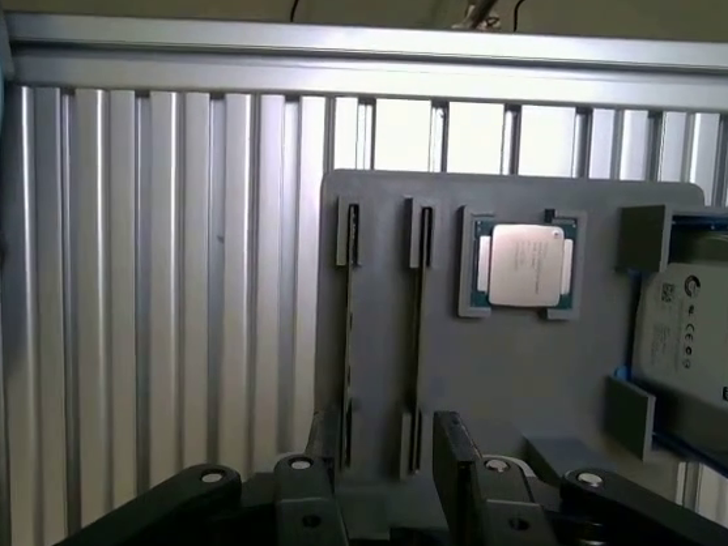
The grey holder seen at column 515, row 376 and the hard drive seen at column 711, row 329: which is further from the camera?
The grey holder.
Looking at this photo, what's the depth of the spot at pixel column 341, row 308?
28.3cm.
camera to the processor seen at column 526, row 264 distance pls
26.8cm.
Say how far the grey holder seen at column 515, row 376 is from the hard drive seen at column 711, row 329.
9.6cm.
